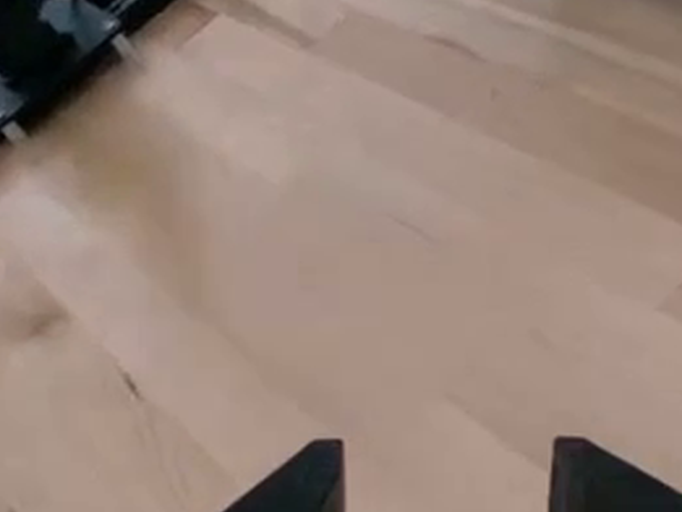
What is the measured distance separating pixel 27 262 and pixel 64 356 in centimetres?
9.7

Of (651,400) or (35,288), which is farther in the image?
(35,288)

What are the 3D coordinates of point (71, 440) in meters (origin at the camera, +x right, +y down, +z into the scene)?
(-0.144, 0.099, 0.455)

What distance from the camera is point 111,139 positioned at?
62.1 cm

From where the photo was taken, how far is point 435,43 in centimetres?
56.3

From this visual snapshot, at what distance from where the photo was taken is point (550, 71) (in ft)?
1.67

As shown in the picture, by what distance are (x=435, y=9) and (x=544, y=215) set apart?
209mm

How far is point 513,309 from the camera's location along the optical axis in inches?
16.18

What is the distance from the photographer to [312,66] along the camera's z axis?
593 millimetres

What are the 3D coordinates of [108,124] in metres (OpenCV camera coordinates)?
(-0.168, -0.095, 0.634)

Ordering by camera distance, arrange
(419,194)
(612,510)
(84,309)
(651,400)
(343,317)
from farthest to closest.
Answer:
(84,309)
(419,194)
(343,317)
(651,400)
(612,510)

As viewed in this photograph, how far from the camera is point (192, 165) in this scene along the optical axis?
0.57m

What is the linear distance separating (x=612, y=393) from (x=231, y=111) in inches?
13.30

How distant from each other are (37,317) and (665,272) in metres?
0.36

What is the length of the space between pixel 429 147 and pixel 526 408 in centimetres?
18.6

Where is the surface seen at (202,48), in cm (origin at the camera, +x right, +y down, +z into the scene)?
(-10.3, -15.4, 65.3)

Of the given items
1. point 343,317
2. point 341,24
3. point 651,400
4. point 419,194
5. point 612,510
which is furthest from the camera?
point 341,24

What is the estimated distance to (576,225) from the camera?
430 mm

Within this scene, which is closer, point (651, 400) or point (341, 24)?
point (651, 400)

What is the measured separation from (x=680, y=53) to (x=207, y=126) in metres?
0.30

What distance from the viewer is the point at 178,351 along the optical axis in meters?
0.47

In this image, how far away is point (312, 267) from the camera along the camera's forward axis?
0.47m

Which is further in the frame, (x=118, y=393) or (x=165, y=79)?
(x=165, y=79)
